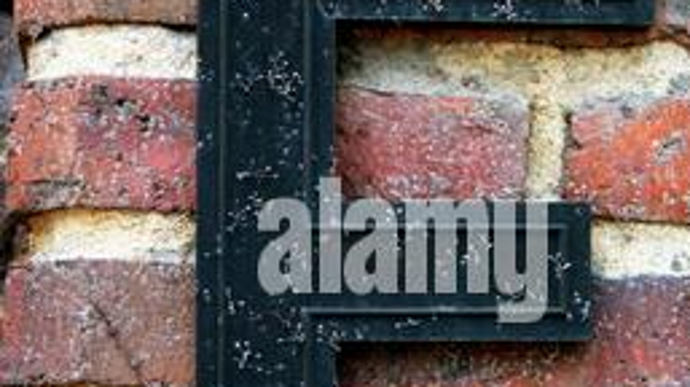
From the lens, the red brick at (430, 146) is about 122 centimeters away.
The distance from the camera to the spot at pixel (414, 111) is 123 centimeters.
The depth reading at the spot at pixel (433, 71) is 123 centimeters.
